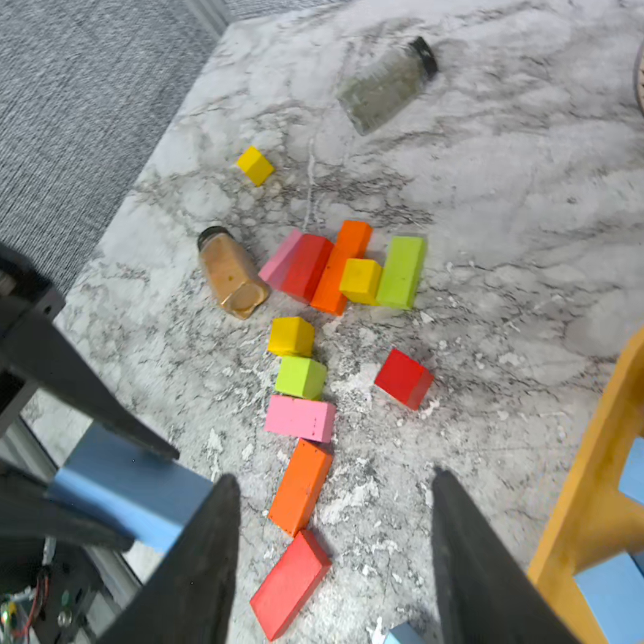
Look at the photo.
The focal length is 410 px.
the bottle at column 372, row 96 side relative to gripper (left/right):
right
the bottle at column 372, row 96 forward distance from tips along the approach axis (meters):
0.42
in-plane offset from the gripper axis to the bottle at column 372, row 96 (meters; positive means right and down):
(0.04, -0.04)
